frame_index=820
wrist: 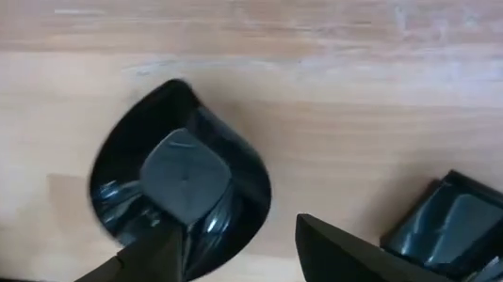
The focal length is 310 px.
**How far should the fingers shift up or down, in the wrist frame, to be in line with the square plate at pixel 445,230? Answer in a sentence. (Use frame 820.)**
The up/down offset of the square plate at pixel 445,230 from the tool axis, in the end effector's frame, is 0.025 meters down.

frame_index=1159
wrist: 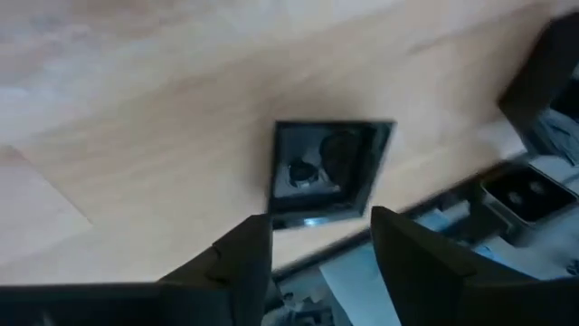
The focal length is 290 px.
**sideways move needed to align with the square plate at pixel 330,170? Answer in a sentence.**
To line the gripper up with the square plate at pixel 330,170, it needs to move 0.010 meters to the right.

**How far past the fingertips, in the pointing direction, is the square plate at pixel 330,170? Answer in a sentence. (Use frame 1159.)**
The axial distance from the jaws to the square plate at pixel 330,170 is 0.047 meters.

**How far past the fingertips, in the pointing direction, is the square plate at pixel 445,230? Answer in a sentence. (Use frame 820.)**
Projected onto the approach axis, the distance from the fingertips to the square plate at pixel 445,230 comes to 0.038 meters.

